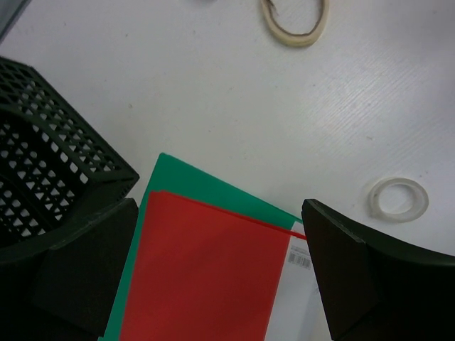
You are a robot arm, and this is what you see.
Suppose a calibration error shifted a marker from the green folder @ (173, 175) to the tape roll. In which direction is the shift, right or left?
right
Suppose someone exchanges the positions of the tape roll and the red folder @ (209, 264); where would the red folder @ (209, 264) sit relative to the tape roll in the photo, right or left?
right
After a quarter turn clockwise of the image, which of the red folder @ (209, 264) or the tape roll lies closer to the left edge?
the red folder
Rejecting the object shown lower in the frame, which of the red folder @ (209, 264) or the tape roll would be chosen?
the tape roll
